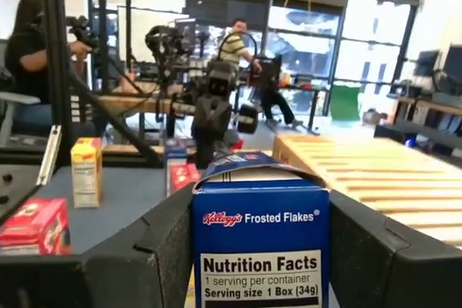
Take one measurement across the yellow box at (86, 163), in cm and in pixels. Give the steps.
Physical span: about 13.4 cm
Edge pixels: (86, 138), (86, 207)
Span in the image = 207 - 138 = 69 px
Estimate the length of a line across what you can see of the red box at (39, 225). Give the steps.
Physical span: about 7.2 cm
Edge pixels: (1, 227), (67, 225)
Span in the image = sqrt((67 - 1)^2 + (227 - 225)^2) = 66 px
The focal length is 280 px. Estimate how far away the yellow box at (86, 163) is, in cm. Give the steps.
Depth = focal length * physical span / span in the image = 280 * 13.4 / 69 = 54.4 cm
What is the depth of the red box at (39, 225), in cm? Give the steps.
Depth = focal length * physical span / span in the image = 280 * 7.2 / 66 = 30.5 cm
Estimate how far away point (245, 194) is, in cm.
8.2
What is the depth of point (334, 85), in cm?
481.1
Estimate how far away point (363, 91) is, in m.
4.820
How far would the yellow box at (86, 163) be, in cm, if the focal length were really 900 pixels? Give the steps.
Depth = focal length * physical span / span in the image = 900 * 13.4 / 69 = 174.8 cm
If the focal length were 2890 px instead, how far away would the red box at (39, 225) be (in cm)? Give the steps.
Depth = focal length * physical span / span in the image = 2890 * 7.2 / 66 = 315.3 cm
